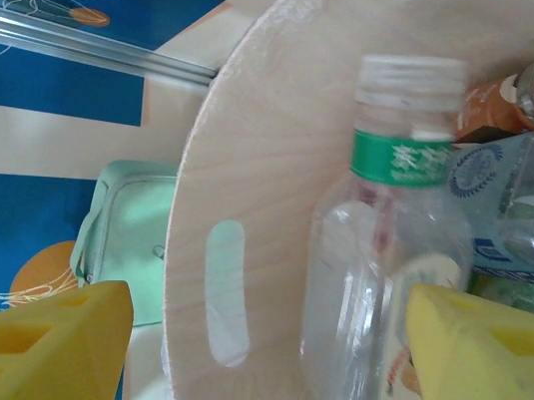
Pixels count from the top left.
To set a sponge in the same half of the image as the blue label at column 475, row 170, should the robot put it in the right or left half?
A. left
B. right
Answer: B
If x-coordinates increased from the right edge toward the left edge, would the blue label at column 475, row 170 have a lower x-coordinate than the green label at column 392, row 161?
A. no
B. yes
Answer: B
